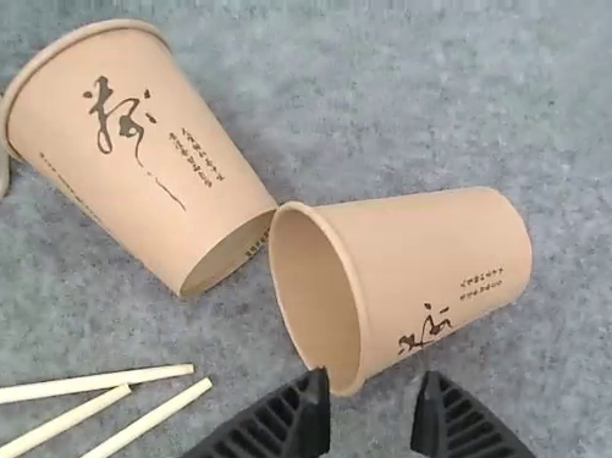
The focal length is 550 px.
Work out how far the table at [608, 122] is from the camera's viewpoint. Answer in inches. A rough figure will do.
Looks like 12 inches.
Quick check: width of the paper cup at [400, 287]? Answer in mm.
Looks like 57 millimeters.
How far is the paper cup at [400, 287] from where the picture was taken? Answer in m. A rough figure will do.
Around 0.18 meters.
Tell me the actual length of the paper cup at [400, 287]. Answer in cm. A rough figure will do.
Roughly 10 centimeters.
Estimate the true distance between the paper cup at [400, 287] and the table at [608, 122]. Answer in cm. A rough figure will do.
Best guess: 21 centimeters.
